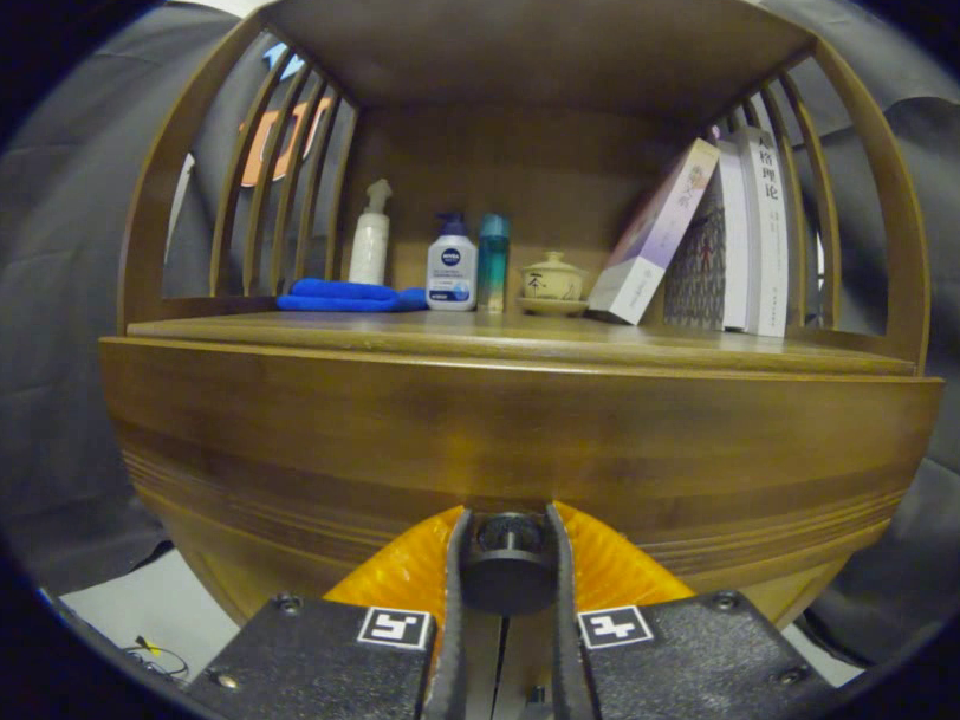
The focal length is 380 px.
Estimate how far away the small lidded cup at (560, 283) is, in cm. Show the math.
Real size: about 7.0 cm
Opposite edges: (521, 283), (584, 283)
Size in the image = 584 - 521 = 63 px
Distance from the camera = focal length * real size / size in the image = 380 * 7.0 / 63 = 42.2 cm
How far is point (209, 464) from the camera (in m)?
0.15
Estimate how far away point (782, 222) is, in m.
0.29
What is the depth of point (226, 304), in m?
0.26
